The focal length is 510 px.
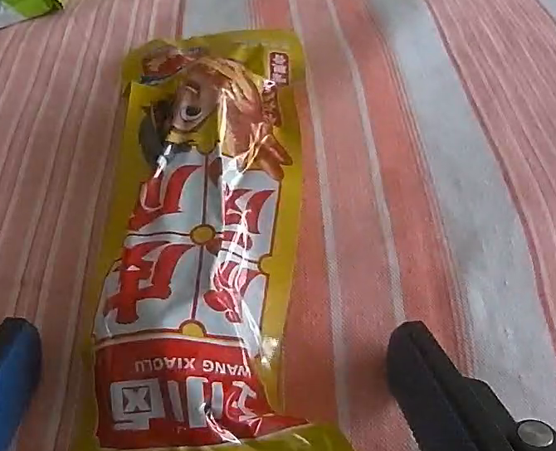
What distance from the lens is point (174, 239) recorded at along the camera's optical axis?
0.104 m

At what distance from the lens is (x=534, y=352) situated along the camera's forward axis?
116mm

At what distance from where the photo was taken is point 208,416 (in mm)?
83

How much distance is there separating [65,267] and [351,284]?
0.070 meters

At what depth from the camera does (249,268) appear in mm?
108

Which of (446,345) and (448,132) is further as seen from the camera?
(448,132)

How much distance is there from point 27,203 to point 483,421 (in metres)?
0.119

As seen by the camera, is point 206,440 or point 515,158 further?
point 515,158

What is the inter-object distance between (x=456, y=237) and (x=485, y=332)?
0.092 ft

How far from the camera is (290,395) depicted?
4.17 inches

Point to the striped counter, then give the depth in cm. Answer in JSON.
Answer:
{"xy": [548, 139], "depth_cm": 16.1}

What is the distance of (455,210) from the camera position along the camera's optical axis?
5.45 inches

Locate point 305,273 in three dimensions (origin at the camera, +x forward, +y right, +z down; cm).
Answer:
(12.3, 0.7, 1.2)

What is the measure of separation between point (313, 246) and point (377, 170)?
0.033m

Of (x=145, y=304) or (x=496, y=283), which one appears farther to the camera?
(x=496, y=283)

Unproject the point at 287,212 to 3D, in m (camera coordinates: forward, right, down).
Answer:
(0.124, 0.002, -0.003)

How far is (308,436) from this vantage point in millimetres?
88

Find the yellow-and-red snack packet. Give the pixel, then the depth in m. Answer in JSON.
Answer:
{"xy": [208, 272], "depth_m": 0.100}

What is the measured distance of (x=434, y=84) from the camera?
0.169m
